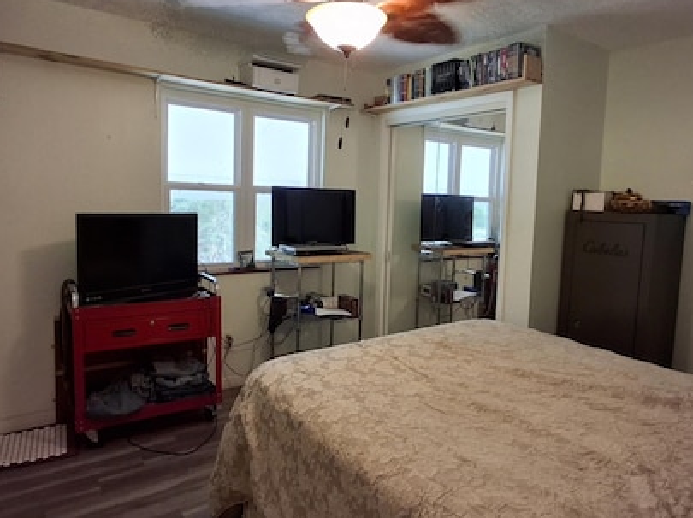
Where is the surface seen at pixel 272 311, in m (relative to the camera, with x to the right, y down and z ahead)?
(-0.52, 0.38, 3.67)

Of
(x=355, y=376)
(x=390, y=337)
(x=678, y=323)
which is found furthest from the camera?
(x=678, y=323)

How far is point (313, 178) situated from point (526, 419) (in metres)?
2.78

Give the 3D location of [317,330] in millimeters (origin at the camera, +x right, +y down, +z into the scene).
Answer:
(-221, 577, 4093)

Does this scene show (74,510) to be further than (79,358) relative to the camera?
No

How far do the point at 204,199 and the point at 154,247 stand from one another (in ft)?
2.18

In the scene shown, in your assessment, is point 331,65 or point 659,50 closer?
point 659,50

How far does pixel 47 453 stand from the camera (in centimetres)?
272

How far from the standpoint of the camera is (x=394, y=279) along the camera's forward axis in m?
4.32

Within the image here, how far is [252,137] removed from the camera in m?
3.68

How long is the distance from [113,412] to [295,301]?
1359mm

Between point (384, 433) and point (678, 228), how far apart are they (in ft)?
7.71

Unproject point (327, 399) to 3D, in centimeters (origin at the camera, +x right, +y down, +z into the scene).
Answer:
(-6, 47, 172)

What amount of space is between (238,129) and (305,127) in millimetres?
549

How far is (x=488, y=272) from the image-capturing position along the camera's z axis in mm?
4592

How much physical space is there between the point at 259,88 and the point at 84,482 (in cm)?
243

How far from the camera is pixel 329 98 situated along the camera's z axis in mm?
3668

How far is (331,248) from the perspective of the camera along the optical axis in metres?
3.79

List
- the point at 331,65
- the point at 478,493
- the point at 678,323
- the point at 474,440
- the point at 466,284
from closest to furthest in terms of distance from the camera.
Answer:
the point at 478,493
the point at 474,440
the point at 678,323
the point at 331,65
the point at 466,284

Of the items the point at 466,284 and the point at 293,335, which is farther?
the point at 466,284

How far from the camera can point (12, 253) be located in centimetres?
290

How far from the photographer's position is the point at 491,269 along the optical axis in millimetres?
4509

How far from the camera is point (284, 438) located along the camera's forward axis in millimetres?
1701
